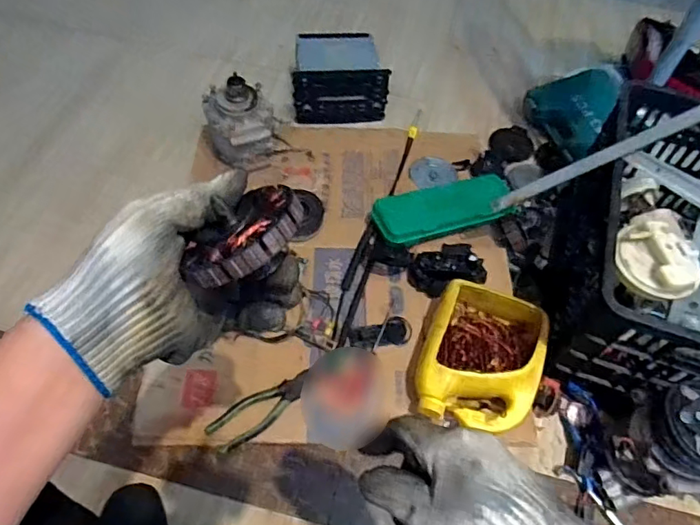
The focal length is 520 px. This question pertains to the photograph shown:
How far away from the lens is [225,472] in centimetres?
76.6

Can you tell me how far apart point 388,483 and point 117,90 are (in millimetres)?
1183

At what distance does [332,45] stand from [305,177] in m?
0.339

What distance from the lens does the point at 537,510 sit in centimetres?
27.5

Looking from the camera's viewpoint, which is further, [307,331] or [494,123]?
[494,123]

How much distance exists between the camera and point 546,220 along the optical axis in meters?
1.059

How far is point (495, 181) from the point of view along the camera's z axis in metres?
1.061

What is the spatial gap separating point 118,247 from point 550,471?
2.531ft

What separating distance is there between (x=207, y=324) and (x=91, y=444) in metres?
0.593

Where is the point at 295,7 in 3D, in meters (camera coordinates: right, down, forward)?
(-0.158, -0.735, 1.487)

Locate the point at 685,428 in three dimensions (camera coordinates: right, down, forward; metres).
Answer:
(0.419, 0.208, 0.639)

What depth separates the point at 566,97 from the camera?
1.176m

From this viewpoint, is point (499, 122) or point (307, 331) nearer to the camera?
point (307, 331)

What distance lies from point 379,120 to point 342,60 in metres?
0.162

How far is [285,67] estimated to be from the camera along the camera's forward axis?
1.320m

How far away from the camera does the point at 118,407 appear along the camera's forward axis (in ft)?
2.690

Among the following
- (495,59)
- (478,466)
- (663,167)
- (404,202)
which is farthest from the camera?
(495,59)

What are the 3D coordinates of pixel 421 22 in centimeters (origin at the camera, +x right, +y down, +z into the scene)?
(20.0, -66.8, 143.2)

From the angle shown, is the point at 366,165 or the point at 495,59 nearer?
the point at 366,165

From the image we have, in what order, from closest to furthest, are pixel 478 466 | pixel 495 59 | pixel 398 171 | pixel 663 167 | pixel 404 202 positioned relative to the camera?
1. pixel 478 466
2. pixel 663 167
3. pixel 404 202
4. pixel 398 171
5. pixel 495 59

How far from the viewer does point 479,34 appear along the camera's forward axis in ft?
4.636

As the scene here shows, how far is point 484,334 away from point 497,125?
1.895 feet

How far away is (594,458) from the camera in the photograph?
773 millimetres
